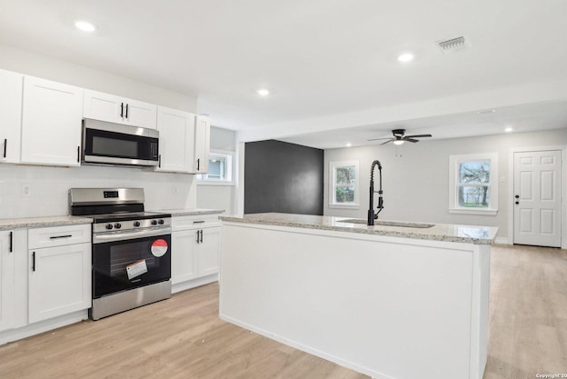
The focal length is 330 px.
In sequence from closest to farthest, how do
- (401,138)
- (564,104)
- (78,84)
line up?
(78,84)
(564,104)
(401,138)

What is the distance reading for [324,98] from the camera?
4457 millimetres

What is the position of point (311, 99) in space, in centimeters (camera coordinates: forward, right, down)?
(452, 38, -125)

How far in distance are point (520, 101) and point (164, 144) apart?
419 centimetres

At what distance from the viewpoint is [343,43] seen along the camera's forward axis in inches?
111

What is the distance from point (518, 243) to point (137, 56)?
754 centimetres

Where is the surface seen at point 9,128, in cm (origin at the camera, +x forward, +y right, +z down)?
(266, -223, -50)

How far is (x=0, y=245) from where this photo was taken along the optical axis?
2.36 meters

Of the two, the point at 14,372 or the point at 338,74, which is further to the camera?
the point at 338,74

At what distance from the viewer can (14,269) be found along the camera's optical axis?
7.98 ft

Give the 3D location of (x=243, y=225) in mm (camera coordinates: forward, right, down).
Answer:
(2722, -339, 304)

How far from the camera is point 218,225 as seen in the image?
13.2 ft

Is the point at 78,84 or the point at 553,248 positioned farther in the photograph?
the point at 553,248

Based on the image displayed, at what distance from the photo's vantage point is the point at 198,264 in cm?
379

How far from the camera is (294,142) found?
8.21 metres

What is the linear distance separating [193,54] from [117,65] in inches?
34.6

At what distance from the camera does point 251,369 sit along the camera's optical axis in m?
2.09

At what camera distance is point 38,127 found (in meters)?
2.81

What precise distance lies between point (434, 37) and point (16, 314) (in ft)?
12.9

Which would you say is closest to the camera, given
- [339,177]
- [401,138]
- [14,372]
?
[14,372]

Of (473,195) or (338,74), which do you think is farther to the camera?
(473,195)

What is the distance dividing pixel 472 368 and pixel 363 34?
7.93 feet

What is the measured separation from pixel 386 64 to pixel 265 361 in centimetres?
289
